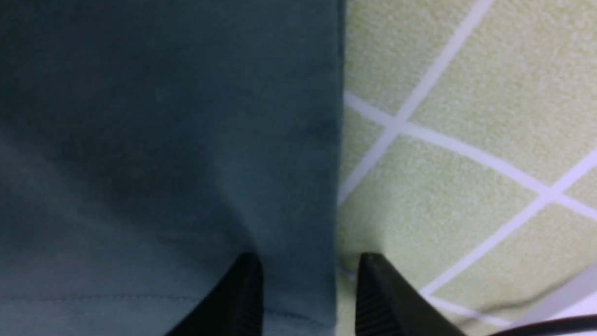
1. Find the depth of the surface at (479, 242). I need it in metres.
I'd estimate 0.107 metres.
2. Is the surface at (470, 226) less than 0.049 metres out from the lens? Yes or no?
No
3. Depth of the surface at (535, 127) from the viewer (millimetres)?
Somewhere near 86 millimetres.
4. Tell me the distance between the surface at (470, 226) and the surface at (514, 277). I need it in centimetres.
Looks like 2.4 centimetres.
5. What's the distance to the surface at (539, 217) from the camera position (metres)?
I'd say 0.101 metres.
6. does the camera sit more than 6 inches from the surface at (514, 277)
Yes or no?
No
